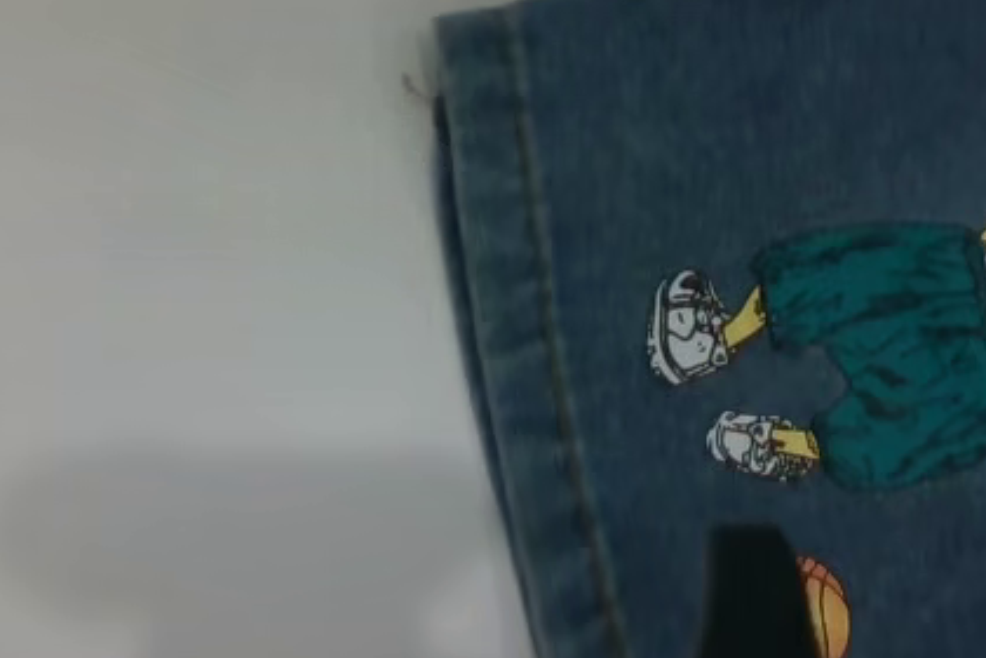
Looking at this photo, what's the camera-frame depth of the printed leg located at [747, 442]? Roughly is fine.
0.30 meters
